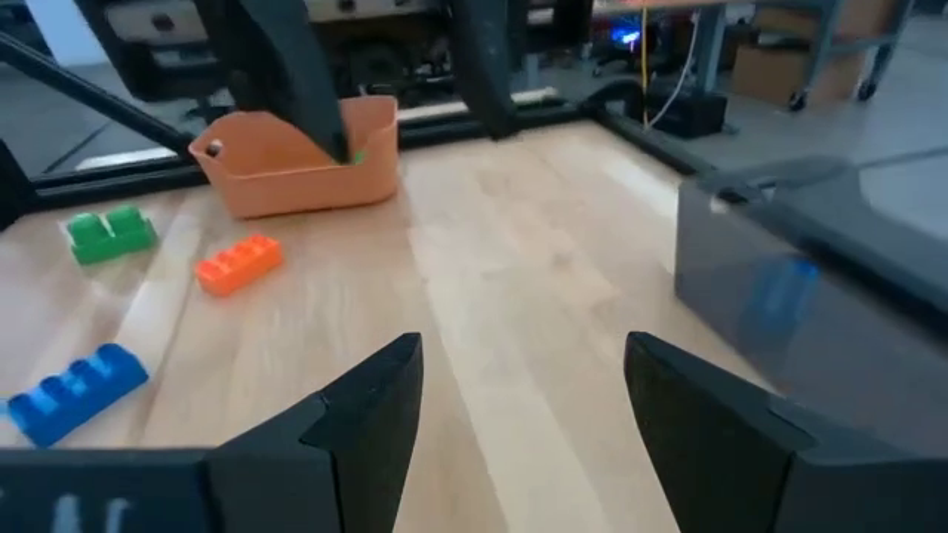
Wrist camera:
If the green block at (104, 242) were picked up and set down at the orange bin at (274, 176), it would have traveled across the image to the right.
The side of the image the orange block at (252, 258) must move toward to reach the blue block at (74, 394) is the left.
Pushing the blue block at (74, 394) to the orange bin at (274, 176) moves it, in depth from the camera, farther
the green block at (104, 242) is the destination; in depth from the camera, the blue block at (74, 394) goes farther
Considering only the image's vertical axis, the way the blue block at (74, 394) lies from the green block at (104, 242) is down.
